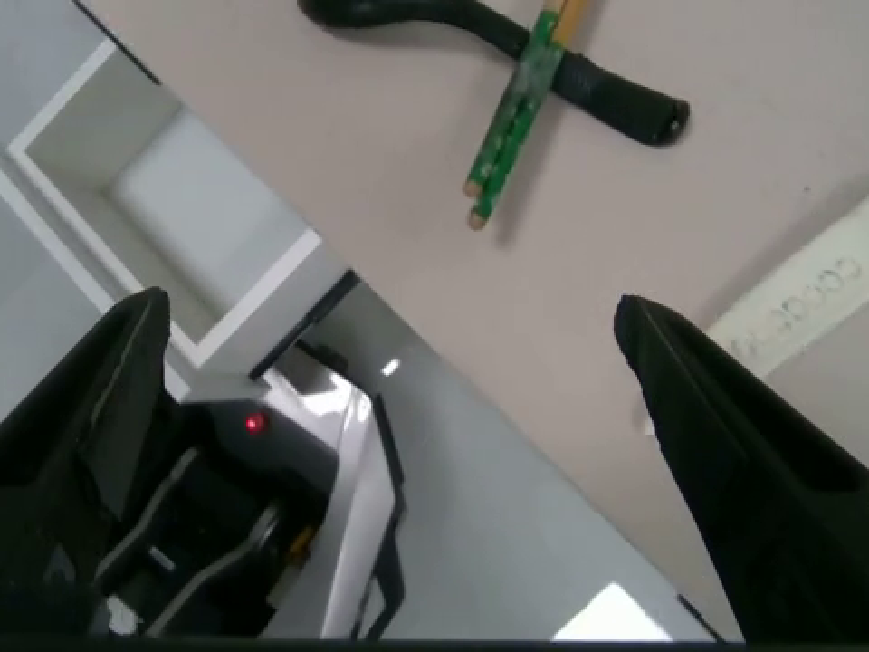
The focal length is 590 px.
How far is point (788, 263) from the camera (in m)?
0.213
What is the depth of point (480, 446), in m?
0.943
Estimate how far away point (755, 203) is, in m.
0.221
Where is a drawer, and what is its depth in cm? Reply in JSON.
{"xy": [183, 227], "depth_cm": 69.0}
